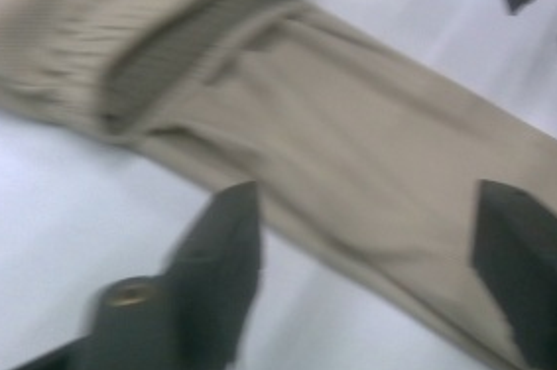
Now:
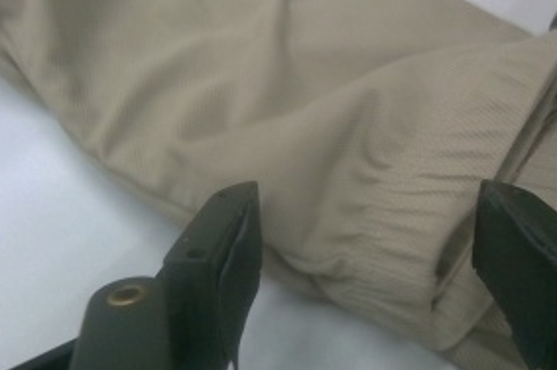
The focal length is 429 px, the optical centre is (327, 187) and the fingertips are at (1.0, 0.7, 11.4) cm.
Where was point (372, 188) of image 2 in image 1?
[69, 37]
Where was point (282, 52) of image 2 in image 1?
out of view
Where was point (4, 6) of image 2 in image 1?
out of view
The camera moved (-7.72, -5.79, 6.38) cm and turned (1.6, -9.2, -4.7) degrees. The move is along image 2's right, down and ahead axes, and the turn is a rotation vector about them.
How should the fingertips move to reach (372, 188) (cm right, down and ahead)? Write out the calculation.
Same point in image 1: (69, 37)
Lens distortion: small
With the camera's turn undone = (69, 37) rotated by (-1.6, 9.2, 4.7) degrees = (168, 45)
Disparity in x = 168 - 372 = -204 px
Pixels from centre = 168 - 327 = -159 px
Depth = (focal length * move right - pixels from centre * move ahead) / disparity = (429 * (-7.72) - (-159) * 6.38) / (-204) = (-3311.88 - (-1014.42)) / (-204) = -2297.46 / (-204) = 11.3 cm
Right of the camera = (x - centre x) * depth / focal length = (372 - 327) * 11.3 / 429 = 1.2 cm
Down from the camera = (y - centre y) * depth / focal length = (188 - 187) * 11.3 / 429 = 0.0 cm
From the fingertips = (right, down, depth) - fingertips = (1.2, 0.0, 11.3) - (1.0, 0.7, 11.4) = (0.2, -0.7, -0.1) cm
Would the fingertips close on that exact spot? yes
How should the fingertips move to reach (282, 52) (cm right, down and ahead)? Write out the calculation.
Same point in image 1: out of view, so can't triangulate
Estimated depth ≈ 16.3 cm
Right of the camera = (x - centre x) * depth / focal length = (282 - 327) * 16.3 / 429 = -1.7 cm
Down from the camera = (y - centre y) * depth / focal length = (52 - 187) * 16.3 / 429 = -5.1 cm
From the fingertips = (right, down, depth) - fingertips = (-1.7, -5.1, 16.3) - (1.0, 0.7, 11.4) = (-2.7, -5.8, 4.9) cm
Would the fingertips close on that exact spot? no
